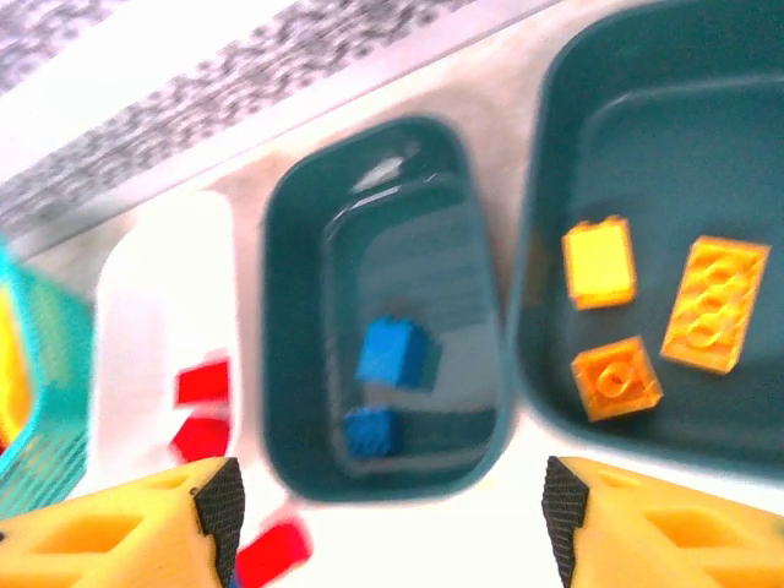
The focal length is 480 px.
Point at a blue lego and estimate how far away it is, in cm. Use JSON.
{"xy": [396, 343], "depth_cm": 31.8}
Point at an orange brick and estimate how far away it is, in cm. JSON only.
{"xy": [616, 380], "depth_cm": 24.6}
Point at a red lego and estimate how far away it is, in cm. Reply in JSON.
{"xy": [205, 382], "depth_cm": 40.4}
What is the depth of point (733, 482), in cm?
24.5
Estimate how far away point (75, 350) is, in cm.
46.4
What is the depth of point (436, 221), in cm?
36.6
